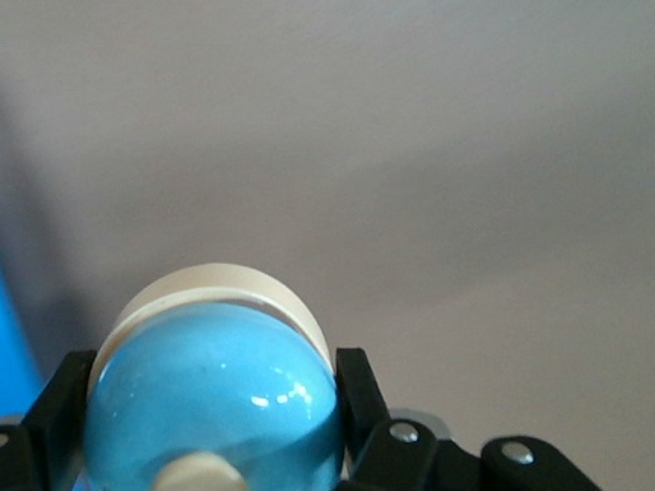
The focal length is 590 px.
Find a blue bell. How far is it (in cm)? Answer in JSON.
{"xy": [214, 412], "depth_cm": 11.3}
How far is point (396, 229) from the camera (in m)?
0.257
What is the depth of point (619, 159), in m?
0.252
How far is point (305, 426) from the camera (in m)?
0.117
